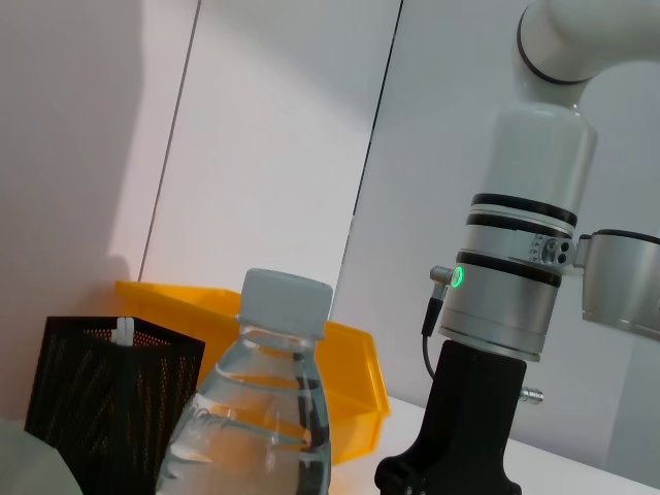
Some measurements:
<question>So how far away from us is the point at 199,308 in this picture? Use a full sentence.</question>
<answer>In camera coordinates, the point at 199,308 has a depth of 19.2 inches.</answer>
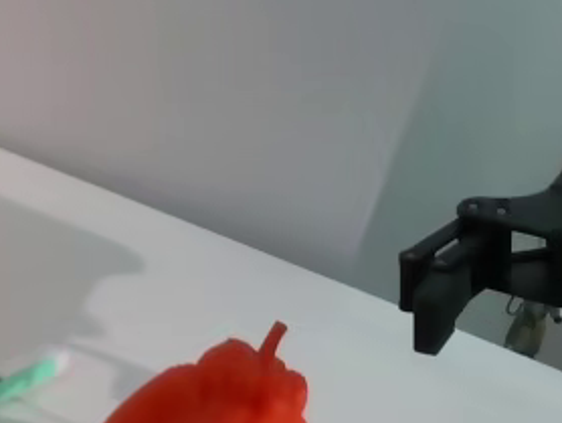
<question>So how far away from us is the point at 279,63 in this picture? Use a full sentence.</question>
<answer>In camera coordinates, the point at 279,63 has a depth of 32.2 inches.</answer>
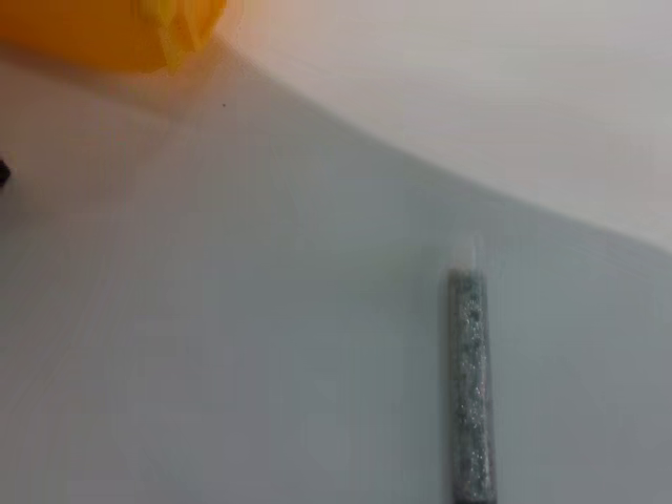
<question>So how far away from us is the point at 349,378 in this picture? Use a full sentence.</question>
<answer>In camera coordinates, the point at 349,378 has a depth of 9.1 inches.</answer>
